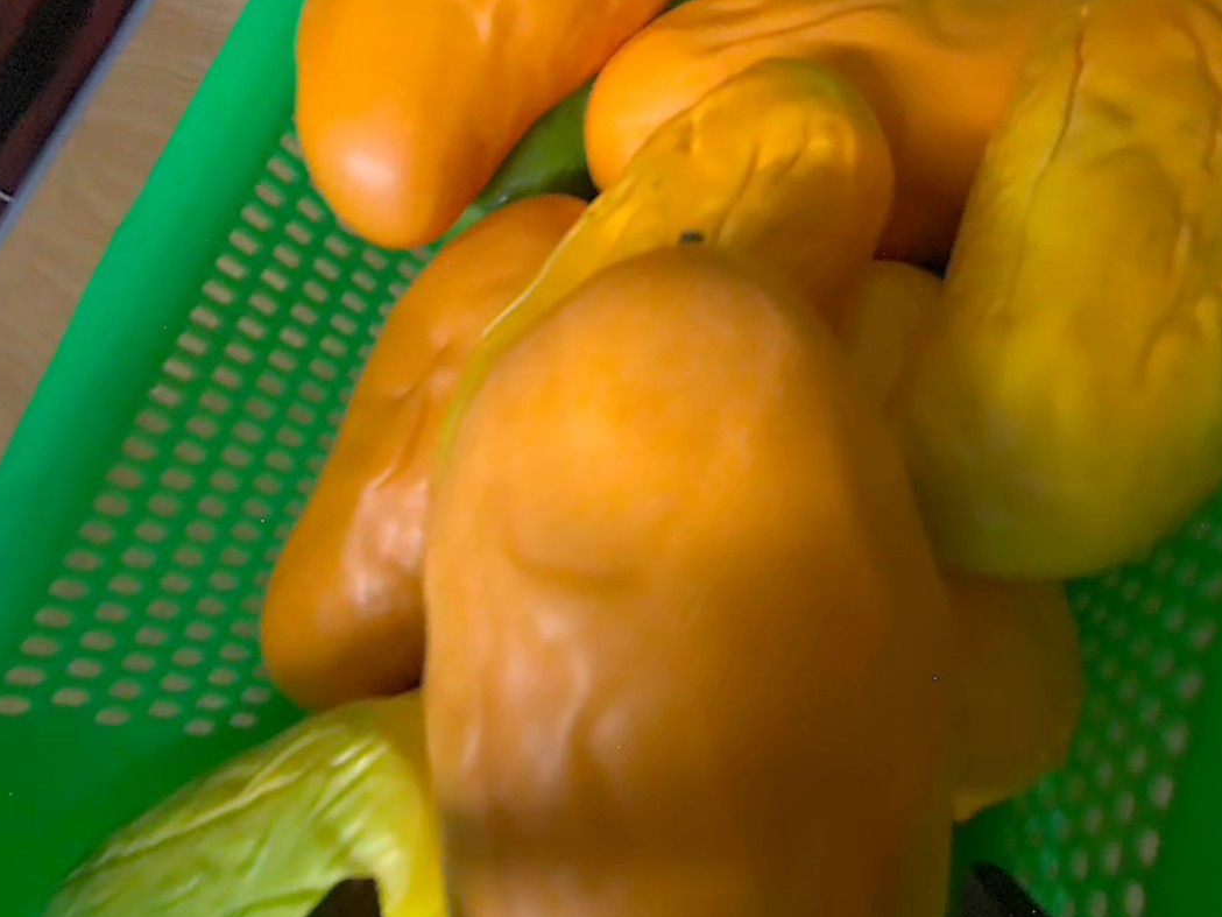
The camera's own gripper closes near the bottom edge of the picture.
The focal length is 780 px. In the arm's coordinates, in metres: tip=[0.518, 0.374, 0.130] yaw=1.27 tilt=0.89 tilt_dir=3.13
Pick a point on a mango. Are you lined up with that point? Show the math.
Mango: at (676, 683)
Where the gripper would land, going straight down: (653, 914)
Error right in the image ≈ 0.009 m
Error up in the image ≈ 0.023 m
Image right, in the arm's axes = (cos(yaw), sin(yaw)) = (cos(1.27), sin(1.27)) = (0.296, 0.955)
Image up, in the arm's axes = (-sin(yaw), cos(yaw)) = (-0.955, 0.296)
Move = error right · image right + error up · image up = 0.009 · (0.296, 0.955) + 0.023 · (-0.955, 0.296) = (-0.019, 0.015) m
New position = tip + move = (0.518, 0.374) + (-0.019, 0.015) = (0.499, 0.389) m
Distance to move = √((-0.019)² + 0.015²) = 0.024 m
Lined up (within 0.02 m)? 0.024 ≥ 0.02, so no
